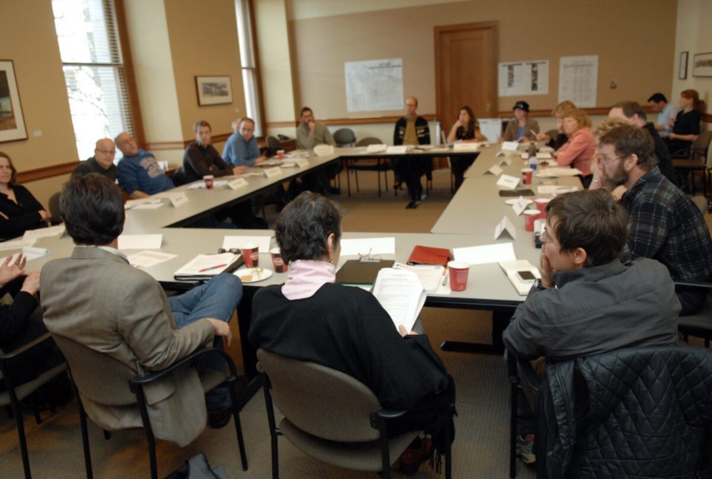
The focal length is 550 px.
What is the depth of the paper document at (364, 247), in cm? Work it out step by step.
Endpoints: (341, 246), (395, 245)
Real size ≈ 26.4 cm
Size in the image = √((395 - 341)² + (246 - 245)²) = 54 px
Depth = focal length · real size / size in the image = 550 · 26.4 / 54 = 268.9 cm
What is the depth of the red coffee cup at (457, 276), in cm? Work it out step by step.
Endpoints: (458, 261), (458, 292)
Real size ≈ 11.5 cm
Size in the image = 292 - 261 = 31 px
Depth = focal length · real size / size in the image = 550 · 11.5 / 31 = 204.0 cm
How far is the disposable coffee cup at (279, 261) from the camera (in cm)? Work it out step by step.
Endpoints: (275, 247), (281, 272)
Real size ≈ 11.3 cm
Size in the image = √((281 - 275)² + (272 - 247)²) = 26 px
Depth = focal length · real size / size in the image = 550 · 11.3 / 26 = 239.0 cm
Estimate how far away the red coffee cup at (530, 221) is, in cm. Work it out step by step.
Endpoints: (531, 209), (531, 232)
Real size ≈ 11.3 cm
Size in the image = 232 - 209 = 23 px
Depth = focal length · real size / size in the image = 550 · 11.3 / 23 = 270.2 cm
